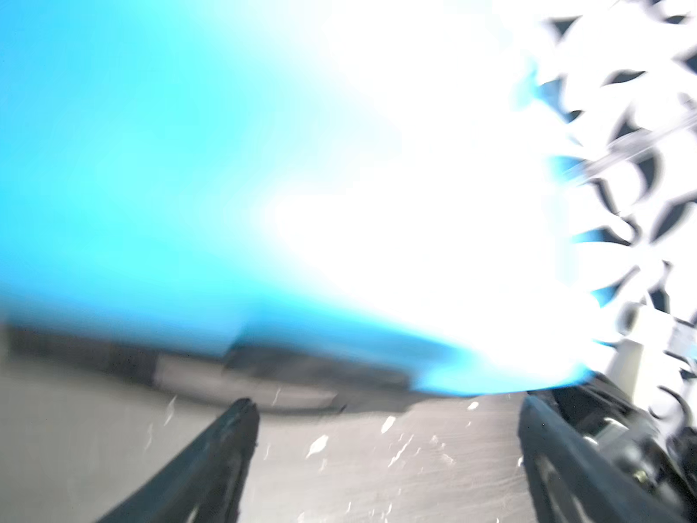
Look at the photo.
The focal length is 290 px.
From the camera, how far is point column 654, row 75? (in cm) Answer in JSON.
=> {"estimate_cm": 49.6}
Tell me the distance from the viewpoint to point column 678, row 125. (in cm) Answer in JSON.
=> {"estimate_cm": 55.2}
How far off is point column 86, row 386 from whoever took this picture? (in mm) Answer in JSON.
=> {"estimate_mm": 202}
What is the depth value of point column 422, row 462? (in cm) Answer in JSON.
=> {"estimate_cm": 30.2}
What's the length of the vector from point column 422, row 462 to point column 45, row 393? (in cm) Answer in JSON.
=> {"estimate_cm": 30.0}
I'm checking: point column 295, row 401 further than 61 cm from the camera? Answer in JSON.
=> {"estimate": false}
